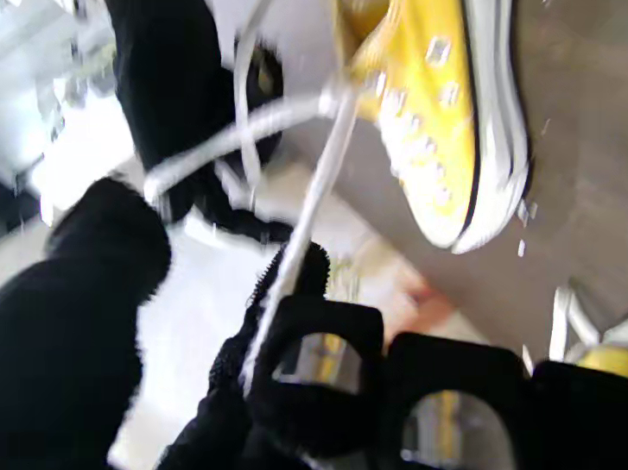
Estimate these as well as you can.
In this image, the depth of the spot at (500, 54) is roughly 0.20 metres.
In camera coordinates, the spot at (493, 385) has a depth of 0.07 metres.
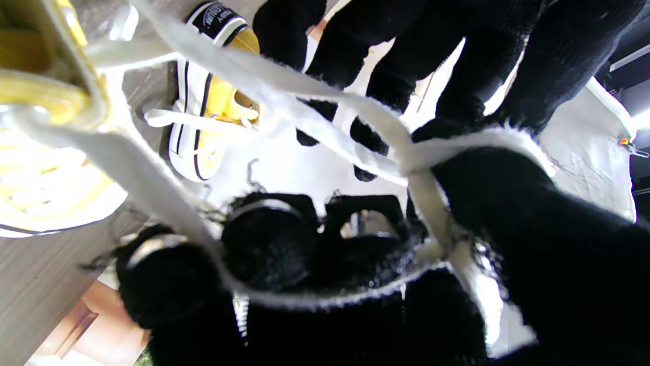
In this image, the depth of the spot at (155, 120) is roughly 0.26 metres.
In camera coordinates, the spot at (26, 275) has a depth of 0.25 metres.
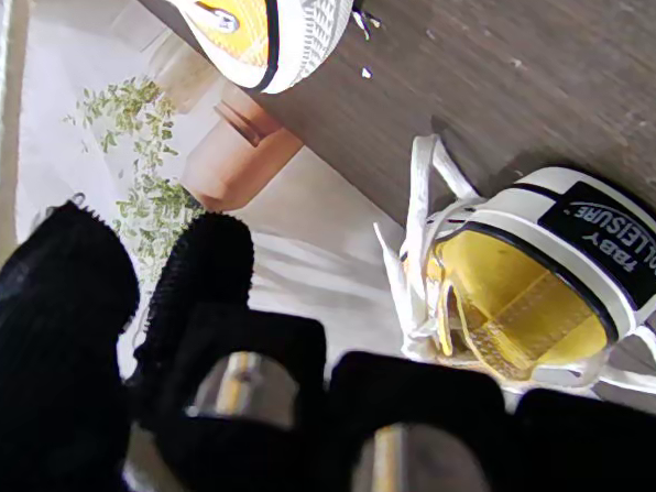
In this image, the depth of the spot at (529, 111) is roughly 0.21 metres.
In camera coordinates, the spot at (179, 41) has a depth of 0.59 metres.
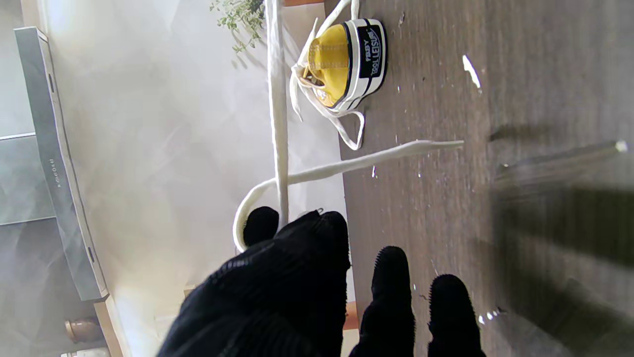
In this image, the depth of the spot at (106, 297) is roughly 0.53 metres.
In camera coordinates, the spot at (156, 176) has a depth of 0.52 metres.
